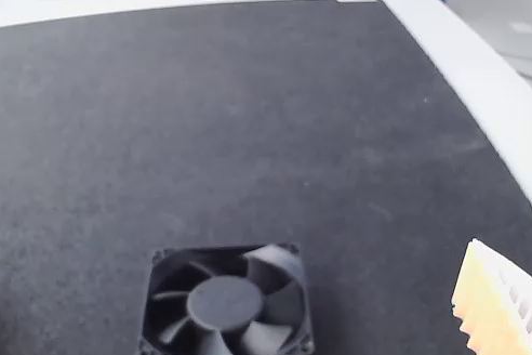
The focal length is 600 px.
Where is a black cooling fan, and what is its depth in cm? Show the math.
Location: (226, 317)
Edge pixels: (142, 322), (308, 314)
Apparent size = √((308 − 142)² + (322 − 314)²) = 166 px
Real size ≈ 9.2 cm
Distance from the camera = focal length × real size ÷ apparent size = 600 × 9.2 ÷ 166 = 33.3 cm
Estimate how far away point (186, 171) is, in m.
0.50
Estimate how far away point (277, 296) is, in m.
0.33
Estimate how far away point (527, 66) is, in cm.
247.5
